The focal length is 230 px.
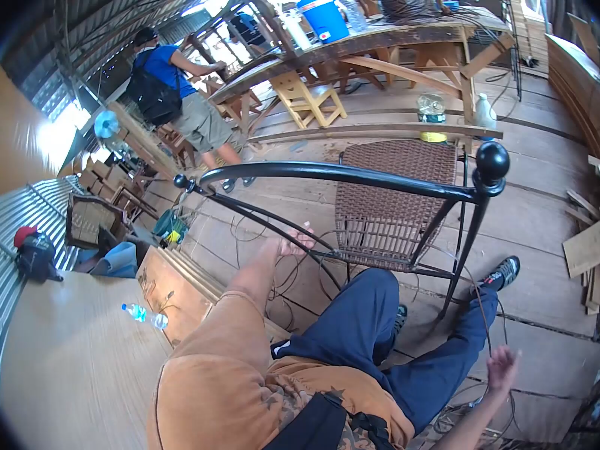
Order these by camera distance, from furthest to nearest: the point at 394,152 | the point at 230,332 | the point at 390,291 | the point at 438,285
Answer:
the point at 438,285 → the point at 394,152 → the point at 390,291 → the point at 230,332

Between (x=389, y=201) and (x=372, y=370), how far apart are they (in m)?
0.432

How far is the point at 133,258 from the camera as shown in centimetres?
141.4

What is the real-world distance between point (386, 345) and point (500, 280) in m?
0.499

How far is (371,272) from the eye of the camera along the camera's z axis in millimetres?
522

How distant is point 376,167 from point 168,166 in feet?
9.108

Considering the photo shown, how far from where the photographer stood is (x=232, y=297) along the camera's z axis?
0.328m

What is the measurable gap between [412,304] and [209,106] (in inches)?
66.77

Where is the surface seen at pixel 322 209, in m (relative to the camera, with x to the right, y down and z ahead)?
(0.134, -0.089, 1.343)

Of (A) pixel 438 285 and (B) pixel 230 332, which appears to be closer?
(B) pixel 230 332

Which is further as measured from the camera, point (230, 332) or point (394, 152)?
point (394, 152)

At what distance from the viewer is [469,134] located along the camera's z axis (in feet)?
2.748

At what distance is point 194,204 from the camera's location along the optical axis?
2312 millimetres

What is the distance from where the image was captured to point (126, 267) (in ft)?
4.465

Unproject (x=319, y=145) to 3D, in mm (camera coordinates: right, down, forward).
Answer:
(142, -599, 1665)

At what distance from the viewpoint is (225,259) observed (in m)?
1.508

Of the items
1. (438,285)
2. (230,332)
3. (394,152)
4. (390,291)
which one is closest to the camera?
(230,332)

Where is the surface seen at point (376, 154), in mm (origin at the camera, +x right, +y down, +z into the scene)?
(240, -223, 677)

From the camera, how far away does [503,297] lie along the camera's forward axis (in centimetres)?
56.2

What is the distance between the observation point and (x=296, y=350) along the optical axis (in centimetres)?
47.4

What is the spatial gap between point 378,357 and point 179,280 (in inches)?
40.78

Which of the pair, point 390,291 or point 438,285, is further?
point 438,285

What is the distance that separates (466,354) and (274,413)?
0.499 m
